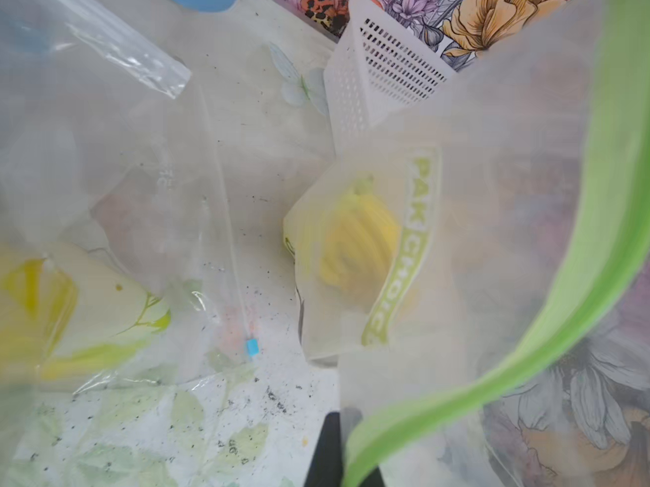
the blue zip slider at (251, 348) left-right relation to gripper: left
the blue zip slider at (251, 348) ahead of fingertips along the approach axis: 7.2 inches
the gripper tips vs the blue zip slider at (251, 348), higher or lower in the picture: lower
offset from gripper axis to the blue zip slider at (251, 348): left 3.6 inches / down 5.6 inches
